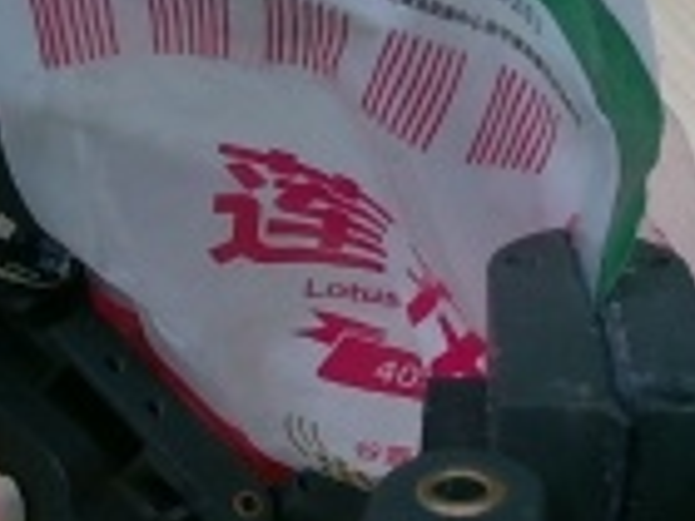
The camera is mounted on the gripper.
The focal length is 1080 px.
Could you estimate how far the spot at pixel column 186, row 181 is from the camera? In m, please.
0.134 m
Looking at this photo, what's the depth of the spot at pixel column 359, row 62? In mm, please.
96 mm
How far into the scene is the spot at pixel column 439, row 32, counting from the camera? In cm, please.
9.2 cm
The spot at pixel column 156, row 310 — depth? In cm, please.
15.0 cm
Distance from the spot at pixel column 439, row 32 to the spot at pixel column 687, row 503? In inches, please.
1.7 in
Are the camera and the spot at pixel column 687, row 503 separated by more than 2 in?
yes
